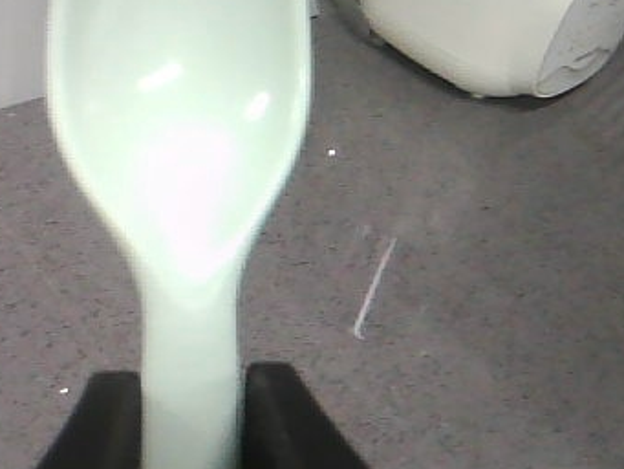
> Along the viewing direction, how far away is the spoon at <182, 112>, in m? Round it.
Approximately 0.15 metres.
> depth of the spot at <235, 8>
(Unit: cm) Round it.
Depth: 15 centimetres.
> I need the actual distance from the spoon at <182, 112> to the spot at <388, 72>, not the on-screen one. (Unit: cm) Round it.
Around 70 centimetres.
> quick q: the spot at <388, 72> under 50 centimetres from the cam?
No
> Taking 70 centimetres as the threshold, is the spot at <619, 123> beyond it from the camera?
Yes
